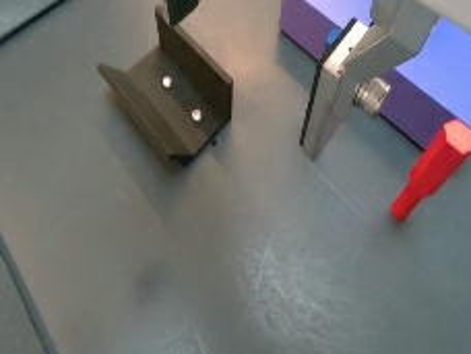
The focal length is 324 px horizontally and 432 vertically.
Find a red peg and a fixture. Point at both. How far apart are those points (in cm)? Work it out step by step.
Red peg: at (435, 172), depth ≈ 24.6 cm
Fixture: at (170, 98), depth ≈ 36.1 cm
Gap across the image ≈ 22.9 cm
Depth gap = 36.1 − 24.6 = 11.5 cm
Distance = √(gap across the image² + depth gap²) = √(22.9² + 11.5²) = 25.6 cm
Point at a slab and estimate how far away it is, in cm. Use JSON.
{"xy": [323, 3], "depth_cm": 35.7}
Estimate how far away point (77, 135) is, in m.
0.347
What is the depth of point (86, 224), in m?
0.305
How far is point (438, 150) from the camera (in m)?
0.235
